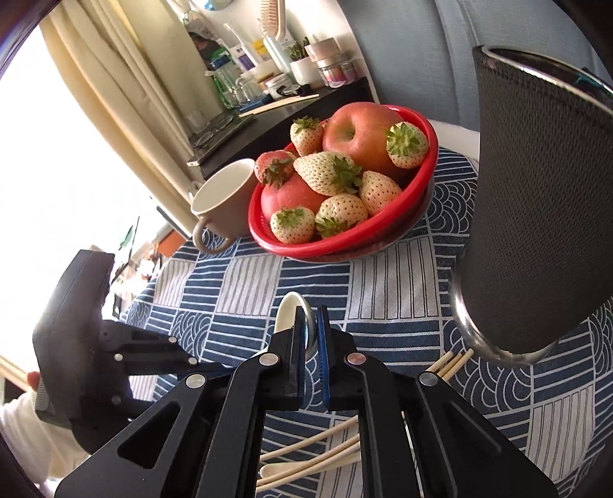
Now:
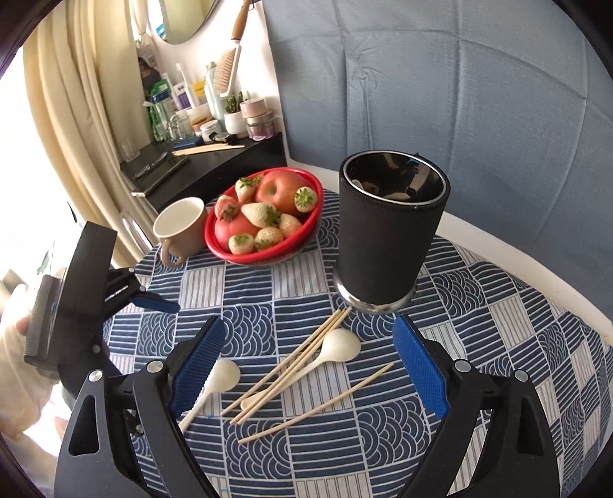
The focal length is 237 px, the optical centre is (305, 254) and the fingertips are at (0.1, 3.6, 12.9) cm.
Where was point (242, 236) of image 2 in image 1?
[293, 211]
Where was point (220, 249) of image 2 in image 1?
[265, 232]
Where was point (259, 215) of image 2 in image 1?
[321, 173]
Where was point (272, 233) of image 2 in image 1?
[344, 205]
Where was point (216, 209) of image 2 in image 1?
[256, 168]
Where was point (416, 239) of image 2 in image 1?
out of view
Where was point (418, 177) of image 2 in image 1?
out of view
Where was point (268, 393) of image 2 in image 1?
[301, 471]
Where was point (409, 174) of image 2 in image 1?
out of view
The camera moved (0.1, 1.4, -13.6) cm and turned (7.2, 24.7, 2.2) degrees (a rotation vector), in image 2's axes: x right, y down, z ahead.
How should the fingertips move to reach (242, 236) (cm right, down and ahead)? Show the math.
Same point in image 1: (293, 211)
Lens distortion: small
Corrected for the turn = (293, 211) rotated by (-7.2, -24.7, -2.2) degrees = (181, 241)
Parallax in x = 181 − 242 = -61 px
Pixels from centre = 181 − 305 = -124 px
Depth = (focal length × move right − pixels from centre × move ahead) ÷ parallax = (237 × 0.1 − (-124) × (-13.6)) ÷ (-61) = (23.7 − 1686.4) ÷ (-61) = -1662.7 ÷ (-61) = 27.3 cm
Right of the camera ≈ -7.5 cm
Down from the camera ≈ -2.2 cm
Offset = (right, down, depth) − fingertips = (-7.5, -2.2, 27.3) − (0.1, 3.6, 12.9) = (-7.6, -5.8, 14.4) cm
Would closing now pinch that exact spot? no
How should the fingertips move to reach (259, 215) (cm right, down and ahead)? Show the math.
Same point in image 1: (321, 173)
Lens distortion: small
Corrected for the turn = (321, 173) rotated by (-7.2, -24.7, -2.2) degrees = (213, 203)
Parallax in x = 213 − 259 = -46 px
Pixels from centre = 213 − 305 = -92 px
Depth = (focal length × move right − pixels from centre × move ahead) ÷ parallax = (237 × 0.1 − (-92) × (-13.6)) ÷ (-46) = (23.7 − 1251.2) ÷ (-46) = -1227.5 ÷ (-46) = 26.7 cm
Right of the camera ≈ -5.3 cm
Down from the camera ≈ -4.5 cm
Offset = (right, down, depth) − fingertips = (-5.3, -4.5, 26.7) − (0.1, 3.6, 12.9) = (-5.4, -8.1, 13.8) cm
Would closing now pinch that exact spot? no
